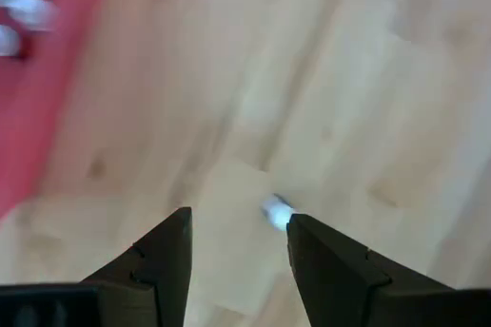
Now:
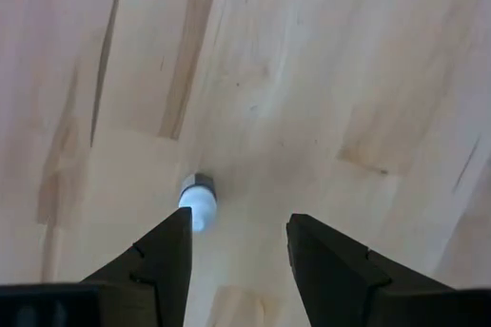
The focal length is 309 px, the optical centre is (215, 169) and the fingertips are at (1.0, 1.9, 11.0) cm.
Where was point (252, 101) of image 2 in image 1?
[318, 152]
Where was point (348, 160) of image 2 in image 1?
[373, 195]
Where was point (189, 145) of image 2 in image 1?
[273, 176]
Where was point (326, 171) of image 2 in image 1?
[359, 201]
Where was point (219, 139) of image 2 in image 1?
[293, 174]
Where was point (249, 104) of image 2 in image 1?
[316, 154]
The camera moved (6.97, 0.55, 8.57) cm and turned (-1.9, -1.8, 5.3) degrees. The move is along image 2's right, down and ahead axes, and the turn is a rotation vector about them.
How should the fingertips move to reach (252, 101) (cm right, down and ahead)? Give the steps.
Same point in image 1: (318, 152)
Lens distortion: small
Without the rotation = (318, 152) rotated by (1.9, 1.8, -5.3) degrees = (327, 131)
Shift in x = 327 - 252 = 75 px
Pixels from centre = 327 - 215 = 112 px
Depth = (focal length * move right - pixels from centre * move ahead) / shift = (309 * 6.97 - 112 * 8.57) / 75 = (2153.73 - 959.84) / 75 = 1193.89 / 75 = 15.9 cm
Right of the camera = (x - centre x) * depth / focal length = (252 - 215) * 15.9 / 309 = 1.9 cm
Down from the camera = (y - centre y) * depth / focal length = (101 - 169) * 15.9 / 309 = -3.5 cm
From the fingertips = (right, down, depth) - fingertips = (1.9, -3.5, 15.9) - (1.0, 1.9, 11.0) = (0.9, -5.4, 4.9) cm
Is that point where the fingertips would close? no
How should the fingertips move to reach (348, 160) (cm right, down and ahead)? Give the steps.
Same point in image 1: (373, 195)
Lens distortion: small
Without the rotation = (373, 195) rotated by (1.9, 1.8, -5.3) degrees = (386, 170)
Shift in x = 386 - 348 = 38 px
Pixels from centre = 386 - 215 = 171 px
Depth = (focal length * move right - pixels from centre * move ahead) / shift = (309 * 6.97 - 171 * 8.57) / 38 = (2153.73 - 1465.47) / 38 = 688.26 / 38 = 18.1 cm
Right of the camera = (x - centre x) * depth / focal length = (348 - 215) * 18.1 / 309 = 7.8 cm
Down from the camera = (y - centre y) * depth / focal length = (160 - 169) * 18.1 / 309 = -0.5 cm
From the fingertips = (right, down, depth) - fingertips = (7.8, -0.5, 18.1) - (1.0, 1.9, 11.0) = (6.8, -2.4, 7.1) cm
Is that point where the fingertips would close? no
